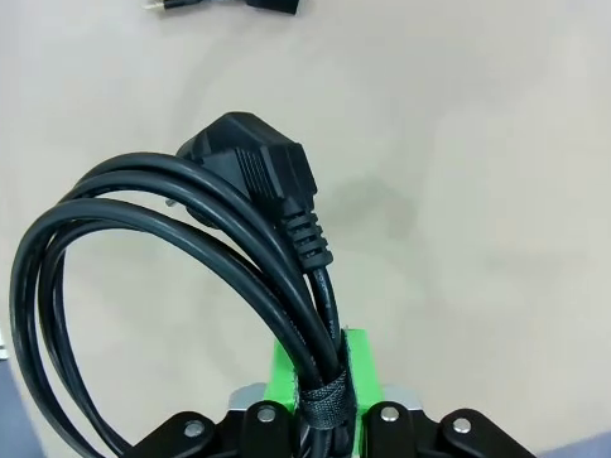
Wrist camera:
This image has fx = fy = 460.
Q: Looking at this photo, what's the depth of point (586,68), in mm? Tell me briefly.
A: It's about 262 millimetres away.
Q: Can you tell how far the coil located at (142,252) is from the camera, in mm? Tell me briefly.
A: Roughly 293 millimetres.
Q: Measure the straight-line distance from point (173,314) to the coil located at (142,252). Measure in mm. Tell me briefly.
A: About 48 millimetres, straight-line.
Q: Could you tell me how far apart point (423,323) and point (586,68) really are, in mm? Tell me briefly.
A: My estimate is 214 millimetres.
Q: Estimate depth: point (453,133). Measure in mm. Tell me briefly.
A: Close to 274 millimetres.
